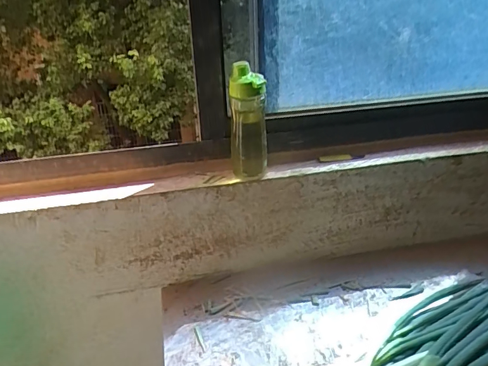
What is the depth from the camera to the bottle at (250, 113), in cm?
77.0
